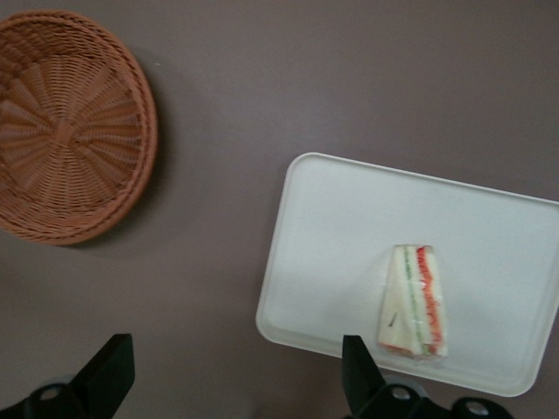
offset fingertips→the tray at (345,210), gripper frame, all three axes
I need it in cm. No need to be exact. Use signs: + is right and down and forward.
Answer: (+12, -2, +32)
